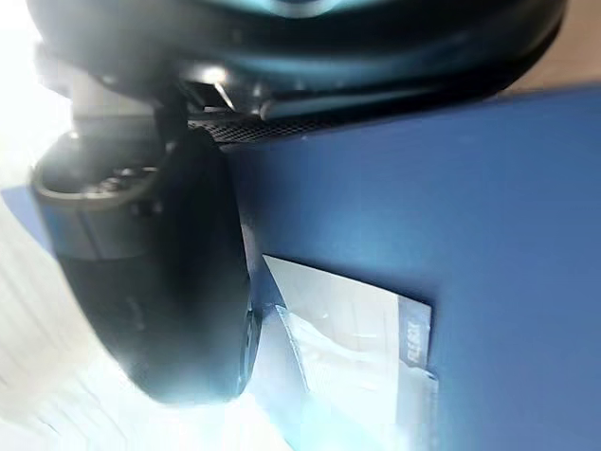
between the label near <358, 350> and point <410, 172> which is further from camera
Tell me briefly.

Probably the label near <358, 350>.

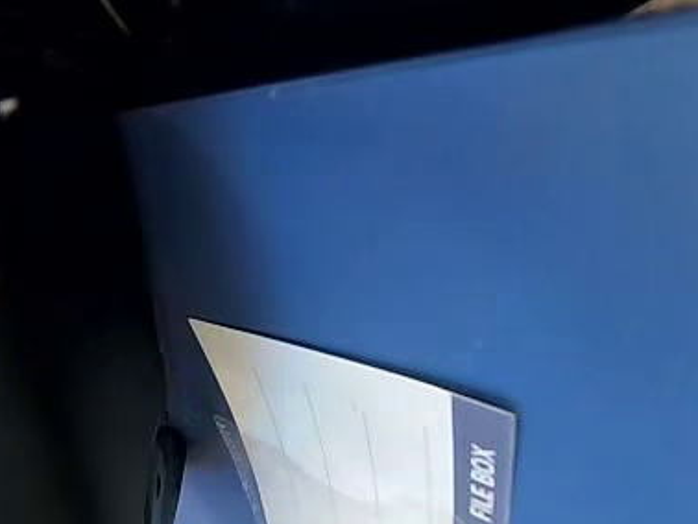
between point <312, 294> and point <287, 523> which is further from camera
Tell me briefly.

Probably point <287, 523>.

